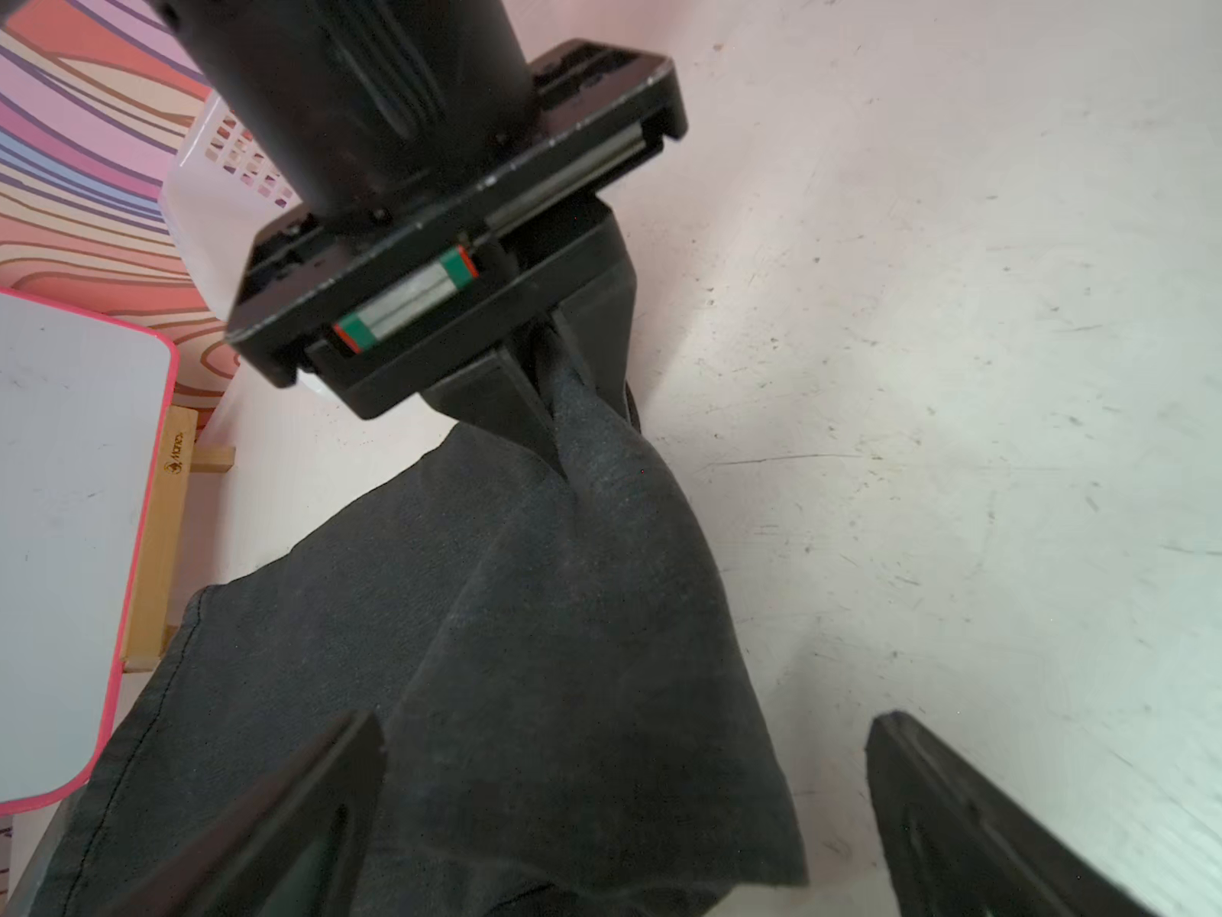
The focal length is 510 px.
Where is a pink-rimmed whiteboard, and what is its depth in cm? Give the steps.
Position in the image: (26, 387)
Opposite edges: (31, 299), (31, 808)
Span in the image = 808 - 299 = 509 px
Actual span: about 34.2 cm
Distance = focal length * actual span / span in the image = 510 * 34.2 / 509 = 34.3 cm
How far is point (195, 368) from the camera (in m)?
0.50
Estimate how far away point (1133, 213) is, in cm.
14.9
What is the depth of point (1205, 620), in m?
0.12
